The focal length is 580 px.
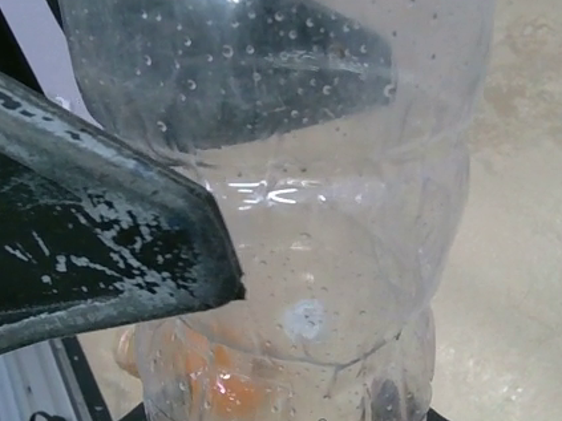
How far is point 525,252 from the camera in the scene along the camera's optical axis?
0.369m

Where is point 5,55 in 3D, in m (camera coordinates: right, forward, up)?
(-0.069, 0.149, 0.039)

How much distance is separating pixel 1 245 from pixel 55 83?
0.564 metres

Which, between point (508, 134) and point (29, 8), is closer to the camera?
point (508, 134)

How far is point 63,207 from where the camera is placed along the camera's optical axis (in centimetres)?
6.5

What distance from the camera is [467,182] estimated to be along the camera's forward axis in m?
0.414

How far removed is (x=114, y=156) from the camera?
6.2 centimetres

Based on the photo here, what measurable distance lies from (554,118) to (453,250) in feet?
0.379

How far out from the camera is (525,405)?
325 millimetres

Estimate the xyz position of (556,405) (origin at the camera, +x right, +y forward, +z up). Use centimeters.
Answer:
(15.7, 31.6, -11.1)

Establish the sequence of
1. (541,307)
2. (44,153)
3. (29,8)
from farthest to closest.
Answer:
(29,8) > (541,307) > (44,153)

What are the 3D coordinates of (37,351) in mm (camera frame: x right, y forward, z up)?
(-266, 626, -154)

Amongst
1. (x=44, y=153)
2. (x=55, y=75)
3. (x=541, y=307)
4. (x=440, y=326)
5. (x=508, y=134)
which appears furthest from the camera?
(x=55, y=75)

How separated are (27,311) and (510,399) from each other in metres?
0.324

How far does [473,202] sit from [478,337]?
0.328 ft

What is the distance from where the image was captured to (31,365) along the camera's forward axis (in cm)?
61.9

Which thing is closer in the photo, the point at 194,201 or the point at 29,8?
the point at 194,201

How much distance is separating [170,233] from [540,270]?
34.6 centimetres

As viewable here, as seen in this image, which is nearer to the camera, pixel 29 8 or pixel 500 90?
pixel 500 90

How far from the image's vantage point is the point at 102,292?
0.069 m

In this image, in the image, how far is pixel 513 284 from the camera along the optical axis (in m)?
0.364

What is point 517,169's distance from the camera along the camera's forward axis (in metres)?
0.401

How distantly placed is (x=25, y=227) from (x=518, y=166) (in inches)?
15.25
